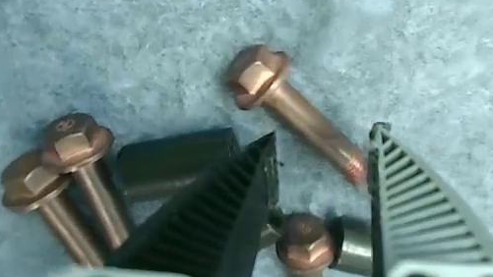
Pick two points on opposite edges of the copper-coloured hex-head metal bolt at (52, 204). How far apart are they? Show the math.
Real size ≈ 3.6 cm
Edge pixels: (7, 167), (94, 239)
Apparent size = √((94 − 7)² + (239 − 167)²) = 113 px
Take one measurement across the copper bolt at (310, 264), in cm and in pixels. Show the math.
Real size ≈ 1.5 cm
Edge pixels: (291, 273), (334, 255)
Apparent size = √((334 − 291)² + (273 − 255)²) = 47 px
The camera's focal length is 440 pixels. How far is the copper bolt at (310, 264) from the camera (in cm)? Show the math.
Depth = focal length × real size ÷ apparent size = 440 × 1.5 ÷ 47 = 14.0 cm
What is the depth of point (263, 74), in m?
0.119
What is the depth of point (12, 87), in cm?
12.8
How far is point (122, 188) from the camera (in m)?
0.128
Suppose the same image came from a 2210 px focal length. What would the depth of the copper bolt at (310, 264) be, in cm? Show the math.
Depth = focal length × real size ÷ apparent size = 2210 × 1.5 ÷ 47 = 70.5 cm
